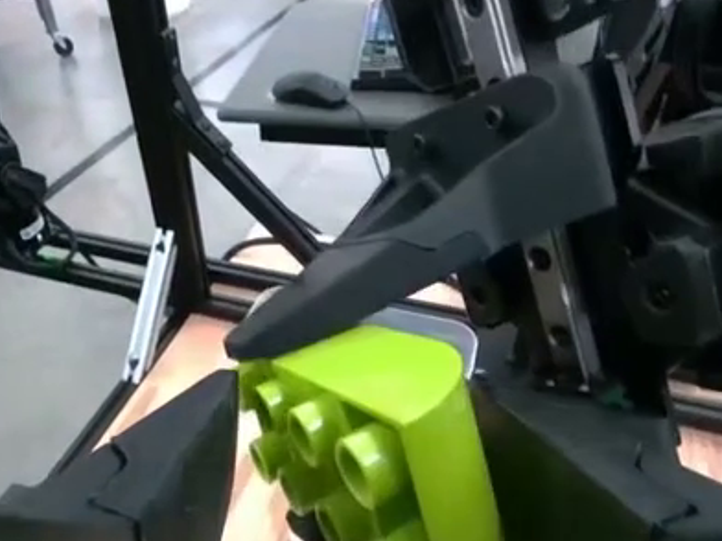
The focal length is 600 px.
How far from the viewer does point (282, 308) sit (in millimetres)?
108

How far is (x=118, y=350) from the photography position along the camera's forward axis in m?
1.657

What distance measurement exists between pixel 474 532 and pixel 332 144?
84.7cm

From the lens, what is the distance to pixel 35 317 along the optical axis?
1.751 m

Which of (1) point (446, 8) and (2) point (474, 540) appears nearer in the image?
(2) point (474, 540)

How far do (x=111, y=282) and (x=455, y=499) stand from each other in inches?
25.41

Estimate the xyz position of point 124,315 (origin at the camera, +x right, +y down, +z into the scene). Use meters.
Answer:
(-0.727, 0.138, 1.772)

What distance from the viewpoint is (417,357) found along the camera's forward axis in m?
0.096

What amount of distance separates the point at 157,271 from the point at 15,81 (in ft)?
11.010

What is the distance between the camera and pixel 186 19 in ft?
12.073

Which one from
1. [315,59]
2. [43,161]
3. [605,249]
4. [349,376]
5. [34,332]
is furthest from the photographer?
[43,161]

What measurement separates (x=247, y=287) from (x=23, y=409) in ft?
3.854

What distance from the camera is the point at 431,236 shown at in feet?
0.384

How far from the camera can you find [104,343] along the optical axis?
1677 mm

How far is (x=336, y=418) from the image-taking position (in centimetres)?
8.9

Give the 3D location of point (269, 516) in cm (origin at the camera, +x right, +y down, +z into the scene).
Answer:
(-7.1, 19.1, 45.4)

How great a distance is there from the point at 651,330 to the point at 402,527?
0.282 ft

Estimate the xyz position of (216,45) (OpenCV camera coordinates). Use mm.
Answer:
(-815, -1262, 3336)

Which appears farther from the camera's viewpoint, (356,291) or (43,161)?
(43,161)

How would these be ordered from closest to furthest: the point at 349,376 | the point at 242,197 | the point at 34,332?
the point at 349,376 → the point at 242,197 → the point at 34,332

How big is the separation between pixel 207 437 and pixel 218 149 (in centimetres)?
45.8

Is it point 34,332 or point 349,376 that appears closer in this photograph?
point 349,376

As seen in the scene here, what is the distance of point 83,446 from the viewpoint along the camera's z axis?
1.628ft
